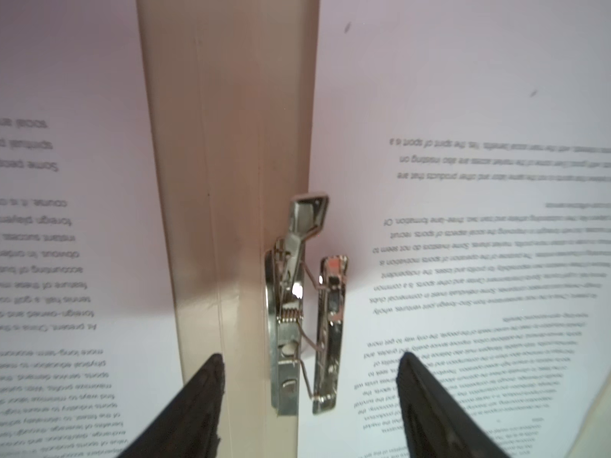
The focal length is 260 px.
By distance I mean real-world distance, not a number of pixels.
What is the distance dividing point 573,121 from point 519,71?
0.04 m

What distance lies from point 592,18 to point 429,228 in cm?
10.1

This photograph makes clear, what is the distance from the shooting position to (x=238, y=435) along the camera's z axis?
14.9 cm

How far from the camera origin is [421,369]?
0.267 feet

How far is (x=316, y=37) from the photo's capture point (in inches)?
3.63

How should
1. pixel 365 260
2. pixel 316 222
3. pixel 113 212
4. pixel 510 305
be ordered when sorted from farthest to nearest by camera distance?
pixel 510 305, pixel 365 260, pixel 113 212, pixel 316 222

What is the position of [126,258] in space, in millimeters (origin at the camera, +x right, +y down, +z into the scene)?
(-75, 12, 108)

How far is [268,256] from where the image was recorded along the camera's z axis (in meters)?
0.11

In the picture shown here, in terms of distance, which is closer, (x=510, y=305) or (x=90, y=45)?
(x=90, y=45)

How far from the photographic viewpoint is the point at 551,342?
161mm

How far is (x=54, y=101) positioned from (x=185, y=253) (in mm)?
66

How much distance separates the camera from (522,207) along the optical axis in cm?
12.7

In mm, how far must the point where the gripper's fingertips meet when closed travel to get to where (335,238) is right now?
53

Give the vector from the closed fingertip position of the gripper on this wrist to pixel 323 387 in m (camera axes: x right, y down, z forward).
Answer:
(0.008, 0.016, 0.019)

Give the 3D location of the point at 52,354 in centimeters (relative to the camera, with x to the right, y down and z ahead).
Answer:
(-11.4, 5.3, 11.7)

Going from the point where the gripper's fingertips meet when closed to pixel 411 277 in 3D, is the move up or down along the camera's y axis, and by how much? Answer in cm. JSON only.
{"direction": "up", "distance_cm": 2.7}

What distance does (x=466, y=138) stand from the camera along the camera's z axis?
0.11 metres

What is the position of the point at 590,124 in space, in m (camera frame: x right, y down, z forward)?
(0.133, -0.046, 0.117)

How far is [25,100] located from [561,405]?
33.3 cm

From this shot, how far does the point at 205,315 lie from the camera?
0.400ft

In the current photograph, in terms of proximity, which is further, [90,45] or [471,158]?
[471,158]

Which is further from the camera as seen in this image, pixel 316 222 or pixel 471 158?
pixel 471 158

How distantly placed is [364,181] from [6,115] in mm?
131

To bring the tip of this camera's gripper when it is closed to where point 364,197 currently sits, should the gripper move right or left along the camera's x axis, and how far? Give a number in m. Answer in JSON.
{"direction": "right", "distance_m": 0.026}

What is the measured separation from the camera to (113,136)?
9.3cm

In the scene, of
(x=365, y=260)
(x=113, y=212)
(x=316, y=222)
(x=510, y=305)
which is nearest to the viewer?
(x=316, y=222)

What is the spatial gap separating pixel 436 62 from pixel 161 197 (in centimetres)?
12.0
